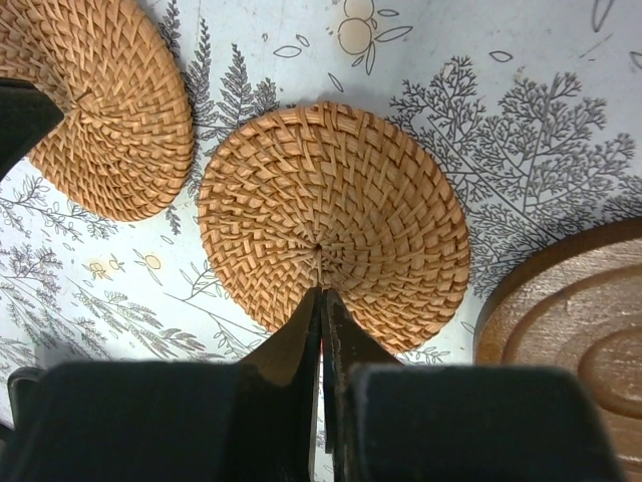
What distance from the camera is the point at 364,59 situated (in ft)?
0.379

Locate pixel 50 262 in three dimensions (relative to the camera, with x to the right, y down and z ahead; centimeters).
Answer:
(-15.5, 1.0, 22.0)

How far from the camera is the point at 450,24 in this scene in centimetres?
10.4

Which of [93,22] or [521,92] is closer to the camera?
[521,92]

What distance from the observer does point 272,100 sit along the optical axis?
0.131 metres

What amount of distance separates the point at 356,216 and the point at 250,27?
0.069 meters

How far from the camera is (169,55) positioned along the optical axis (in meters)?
0.130

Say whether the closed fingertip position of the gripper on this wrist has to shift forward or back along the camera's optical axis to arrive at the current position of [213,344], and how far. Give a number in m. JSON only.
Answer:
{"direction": "forward", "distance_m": 0.058}

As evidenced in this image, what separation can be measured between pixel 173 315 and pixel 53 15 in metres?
0.138

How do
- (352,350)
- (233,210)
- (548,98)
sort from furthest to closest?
(233,210), (548,98), (352,350)

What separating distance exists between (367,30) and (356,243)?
0.220 ft

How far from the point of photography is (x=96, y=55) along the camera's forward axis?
5.44 inches

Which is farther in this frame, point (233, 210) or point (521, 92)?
point (233, 210)

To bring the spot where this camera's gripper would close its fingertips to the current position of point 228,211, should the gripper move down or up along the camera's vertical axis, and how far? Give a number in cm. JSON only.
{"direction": "up", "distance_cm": 3.2}

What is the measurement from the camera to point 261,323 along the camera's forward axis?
17.9cm

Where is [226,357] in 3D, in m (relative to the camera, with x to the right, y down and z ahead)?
(-0.053, 0.060, 0.209)

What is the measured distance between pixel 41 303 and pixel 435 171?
0.837 feet

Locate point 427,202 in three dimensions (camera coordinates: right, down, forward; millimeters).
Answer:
(33, -14, 124)

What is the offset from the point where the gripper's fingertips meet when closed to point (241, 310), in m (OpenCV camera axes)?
(-0.039, 0.012, 0.038)

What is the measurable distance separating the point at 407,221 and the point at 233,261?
7.7 centimetres

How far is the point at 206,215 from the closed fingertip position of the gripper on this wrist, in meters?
0.057

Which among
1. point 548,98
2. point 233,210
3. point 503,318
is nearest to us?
point 548,98

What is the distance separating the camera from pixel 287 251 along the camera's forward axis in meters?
0.152

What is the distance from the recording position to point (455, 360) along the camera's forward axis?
159 mm

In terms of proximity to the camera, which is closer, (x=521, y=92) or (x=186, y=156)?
(x=521, y=92)

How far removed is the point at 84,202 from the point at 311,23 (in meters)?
0.129

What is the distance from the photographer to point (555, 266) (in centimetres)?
11.6
